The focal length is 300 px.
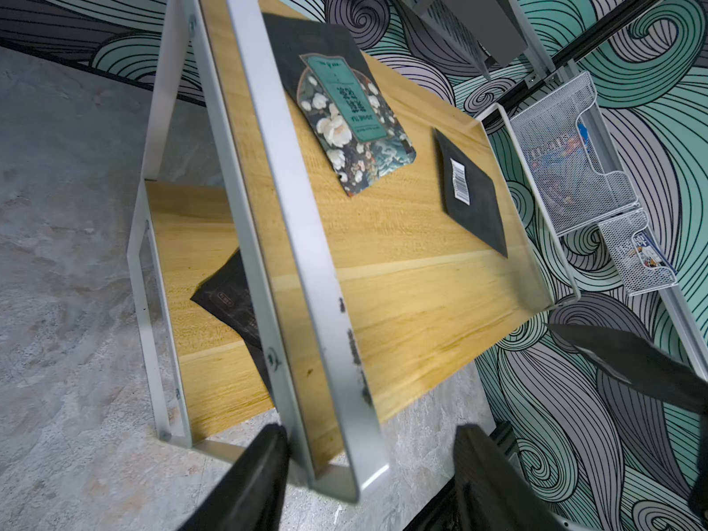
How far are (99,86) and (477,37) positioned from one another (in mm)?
492

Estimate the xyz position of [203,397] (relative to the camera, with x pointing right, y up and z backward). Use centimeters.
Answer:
(-11.2, -9.4, -23.1)

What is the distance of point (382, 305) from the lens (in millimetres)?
135

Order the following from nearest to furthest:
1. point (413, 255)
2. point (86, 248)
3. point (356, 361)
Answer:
1. point (356, 361)
2. point (413, 255)
3. point (86, 248)

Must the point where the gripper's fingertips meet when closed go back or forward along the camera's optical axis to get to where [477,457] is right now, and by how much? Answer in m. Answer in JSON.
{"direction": "back", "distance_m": 0.019}

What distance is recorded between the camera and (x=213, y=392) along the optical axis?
0.771ft

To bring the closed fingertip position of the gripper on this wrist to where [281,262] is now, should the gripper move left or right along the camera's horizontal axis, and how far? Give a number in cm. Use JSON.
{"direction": "left", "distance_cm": 3.2}

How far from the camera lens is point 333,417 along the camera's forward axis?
10.1 cm

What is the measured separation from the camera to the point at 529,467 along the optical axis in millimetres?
749

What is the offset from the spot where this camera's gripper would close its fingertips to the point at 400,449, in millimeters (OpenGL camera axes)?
(79, -257, -429)

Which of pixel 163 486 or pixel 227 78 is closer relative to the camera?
pixel 227 78

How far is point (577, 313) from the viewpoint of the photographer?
2.168ft

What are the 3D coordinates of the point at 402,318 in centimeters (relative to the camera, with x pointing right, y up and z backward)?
(2.3, -2.4, -14.0)

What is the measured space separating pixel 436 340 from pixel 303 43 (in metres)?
0.159

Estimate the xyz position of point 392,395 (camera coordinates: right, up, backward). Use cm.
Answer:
(1.6, -5.0, -12.1)

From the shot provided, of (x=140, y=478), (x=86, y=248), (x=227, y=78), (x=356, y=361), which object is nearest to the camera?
(x=356, y=361)

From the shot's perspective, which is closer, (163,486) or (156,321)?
(163,486)

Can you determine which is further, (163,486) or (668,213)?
(668,213)

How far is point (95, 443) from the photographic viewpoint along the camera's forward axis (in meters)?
0.305

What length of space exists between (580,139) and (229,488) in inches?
30.65

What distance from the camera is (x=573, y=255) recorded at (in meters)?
0.662

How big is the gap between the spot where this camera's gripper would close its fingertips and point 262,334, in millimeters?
50

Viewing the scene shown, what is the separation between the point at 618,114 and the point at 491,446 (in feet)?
2.653

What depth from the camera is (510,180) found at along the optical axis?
0.753 meters

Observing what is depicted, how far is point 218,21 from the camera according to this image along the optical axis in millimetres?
127

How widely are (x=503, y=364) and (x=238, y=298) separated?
2.511 feet

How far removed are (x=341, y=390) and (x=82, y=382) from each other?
1.199 ft
